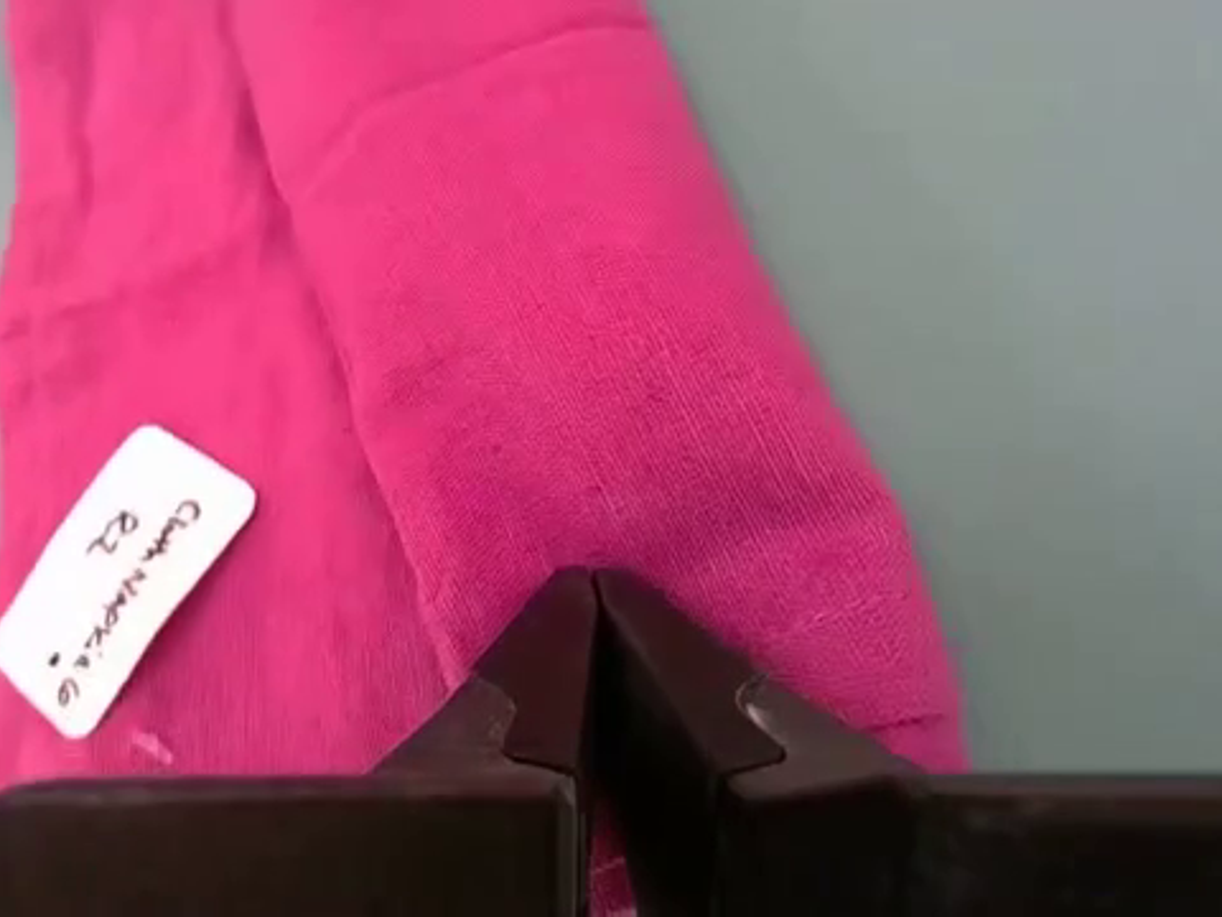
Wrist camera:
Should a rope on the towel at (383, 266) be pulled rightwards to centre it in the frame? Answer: yes
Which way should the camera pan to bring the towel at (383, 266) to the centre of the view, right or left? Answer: left
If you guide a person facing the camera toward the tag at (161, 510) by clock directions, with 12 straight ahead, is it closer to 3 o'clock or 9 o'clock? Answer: 3 o'clock
